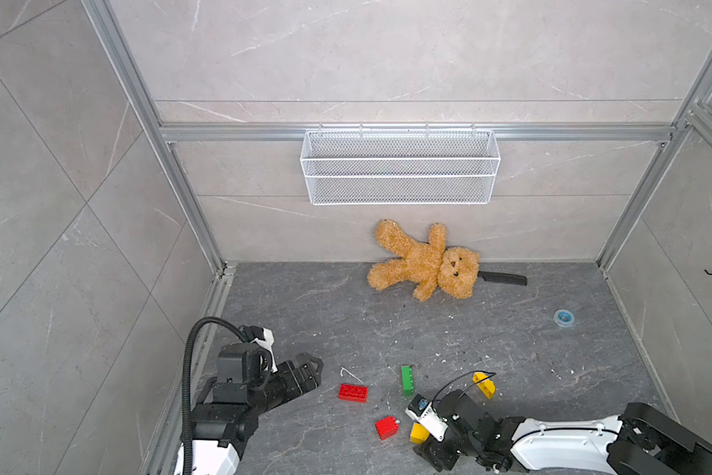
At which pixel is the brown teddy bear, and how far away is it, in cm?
(431, 265), 113.4 cm
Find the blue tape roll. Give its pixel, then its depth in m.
(564, 318), 1.103 m
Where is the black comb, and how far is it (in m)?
(506, 278), 1.196 m
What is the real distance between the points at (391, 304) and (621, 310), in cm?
67.9
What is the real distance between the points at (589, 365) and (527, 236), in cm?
40.7
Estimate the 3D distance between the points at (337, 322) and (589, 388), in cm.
65.4
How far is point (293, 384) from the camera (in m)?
0.69
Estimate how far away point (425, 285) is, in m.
1.14
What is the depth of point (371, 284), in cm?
111.7
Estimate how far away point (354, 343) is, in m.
1.05
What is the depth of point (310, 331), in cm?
108.1
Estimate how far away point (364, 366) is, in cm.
100.7
